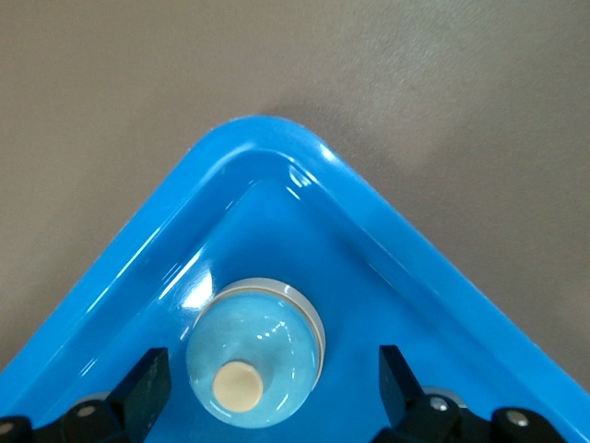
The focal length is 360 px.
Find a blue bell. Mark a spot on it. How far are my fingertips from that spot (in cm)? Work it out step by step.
Where the fingertips would meet: at (273, 353), depth ≈ 16.4 cm
Blue bell: at (254, 353), depth ≈ 14.2 cm
Forward = object depth - fingertip depth = 14.2 - 16.4 = -2.2 cm
Right of the fingertips ≈ -0.6 cm
Down from the fingertips ≈ -0.8 cm
Total distance = sqrt(forward^2 + right^2 + down^2) = sqrt((-2.2)^2 + (-0.6)^2 + (-0.8)^2) = 2.4 cm
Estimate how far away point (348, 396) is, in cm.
18.0
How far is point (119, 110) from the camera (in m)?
0.18
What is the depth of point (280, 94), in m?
0.17
